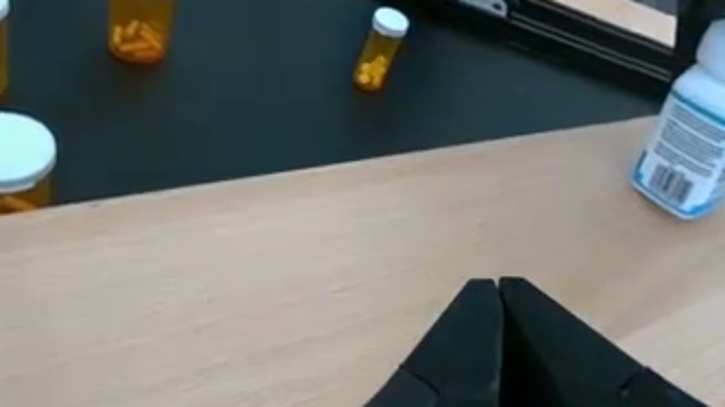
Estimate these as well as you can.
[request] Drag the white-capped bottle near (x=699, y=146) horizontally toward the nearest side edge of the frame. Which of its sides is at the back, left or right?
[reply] Left.
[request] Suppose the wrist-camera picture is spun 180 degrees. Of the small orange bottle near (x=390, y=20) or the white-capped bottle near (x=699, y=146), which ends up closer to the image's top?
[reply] The white-capped bottle.
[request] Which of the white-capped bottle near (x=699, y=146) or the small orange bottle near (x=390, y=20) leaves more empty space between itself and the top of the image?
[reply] The white-capped bottle.
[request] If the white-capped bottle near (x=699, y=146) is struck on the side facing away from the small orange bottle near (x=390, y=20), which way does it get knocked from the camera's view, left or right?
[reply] Left.
